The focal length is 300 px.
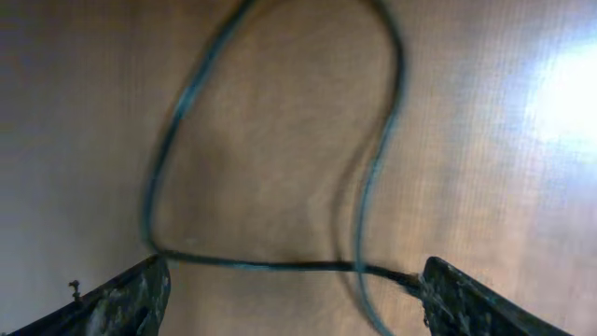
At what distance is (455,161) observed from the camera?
0.184 meters

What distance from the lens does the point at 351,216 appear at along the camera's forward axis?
0.689 ft

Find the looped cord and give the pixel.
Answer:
(279,266)

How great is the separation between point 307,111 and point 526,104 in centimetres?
12.9

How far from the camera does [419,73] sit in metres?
0.185

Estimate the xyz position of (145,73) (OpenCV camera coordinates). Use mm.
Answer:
(-129, -80, 258)

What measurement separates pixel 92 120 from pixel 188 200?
0.129m

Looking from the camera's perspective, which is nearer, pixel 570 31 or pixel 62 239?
pixel 570 31

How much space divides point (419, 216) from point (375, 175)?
3.8 centimetres

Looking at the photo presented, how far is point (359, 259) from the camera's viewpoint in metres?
0.211

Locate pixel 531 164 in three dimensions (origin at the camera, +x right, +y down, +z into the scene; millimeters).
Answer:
(134, -1, 171)

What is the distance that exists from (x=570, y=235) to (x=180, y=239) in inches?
10.76

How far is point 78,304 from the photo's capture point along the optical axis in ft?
0.207

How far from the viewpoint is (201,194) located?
0.824ft

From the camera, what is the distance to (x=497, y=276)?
0.183m

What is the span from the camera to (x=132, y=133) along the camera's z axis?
0.270 meters

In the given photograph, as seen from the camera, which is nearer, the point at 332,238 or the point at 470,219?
the point at 470,219

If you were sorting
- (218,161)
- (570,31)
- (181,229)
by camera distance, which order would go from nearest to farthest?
(570,31), (218,161), (181,229)
